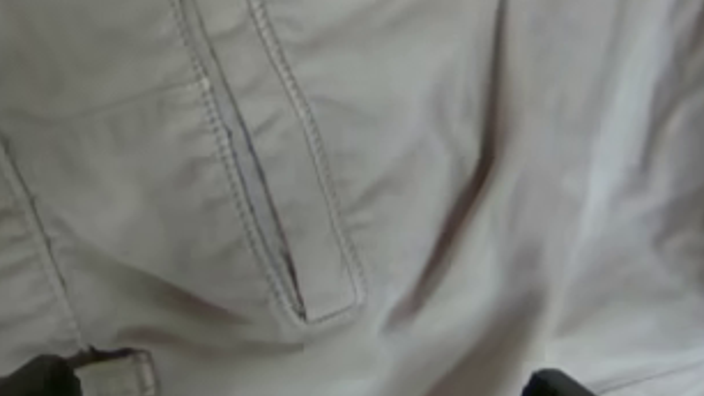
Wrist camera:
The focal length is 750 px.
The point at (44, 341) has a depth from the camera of 7.6 inches.
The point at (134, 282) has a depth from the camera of 7.5 inches.
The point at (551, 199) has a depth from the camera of 7.9 inches.
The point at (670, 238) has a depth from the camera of 8.2 inches.
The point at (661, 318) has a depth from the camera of 8.2 inches.
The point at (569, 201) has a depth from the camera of 8.0 inches.
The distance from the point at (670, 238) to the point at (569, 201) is 1.2 inches.
